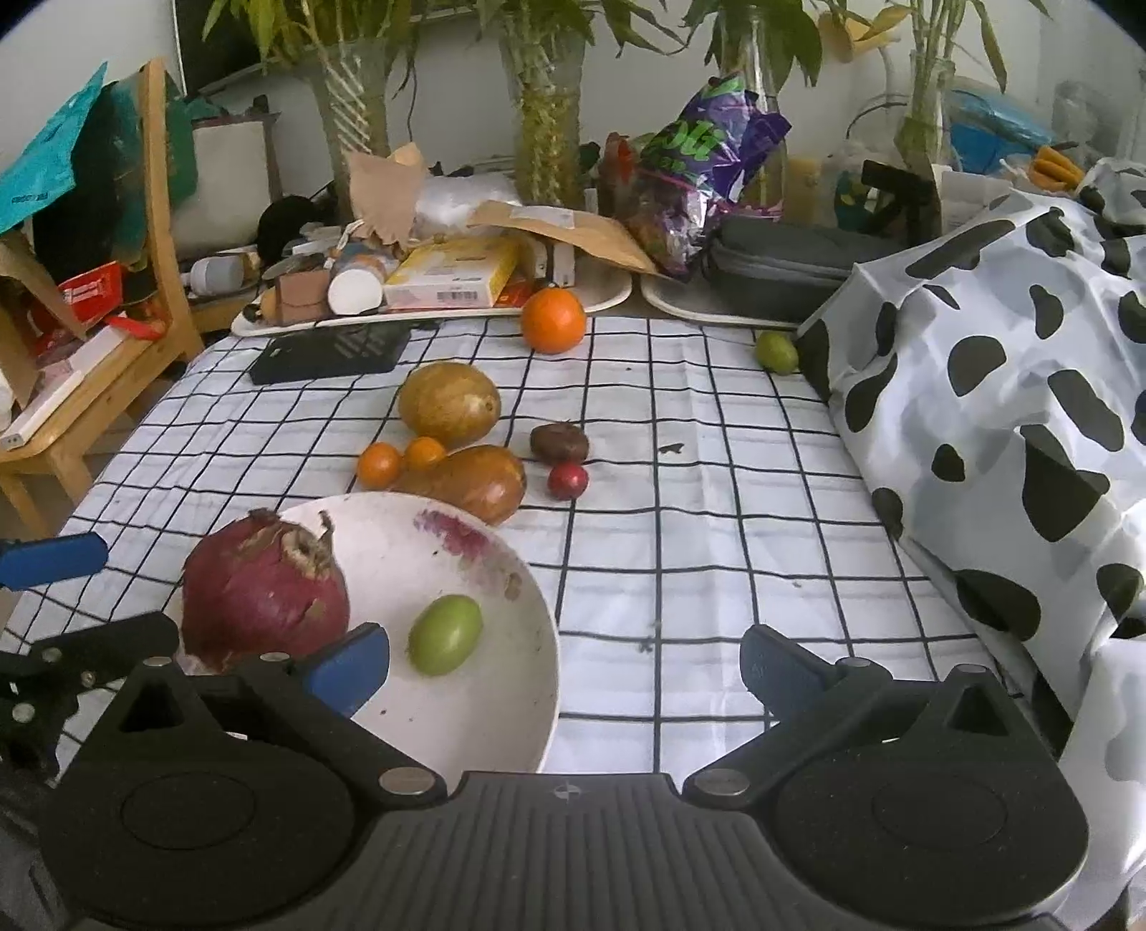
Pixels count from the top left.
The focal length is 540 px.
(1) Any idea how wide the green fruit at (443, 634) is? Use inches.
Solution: Somewhere near 1.0 inches.
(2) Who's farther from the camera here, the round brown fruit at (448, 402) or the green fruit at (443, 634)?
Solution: It would be the round brown fruit.
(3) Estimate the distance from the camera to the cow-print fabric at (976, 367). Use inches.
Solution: Approximately 10.5 inches.
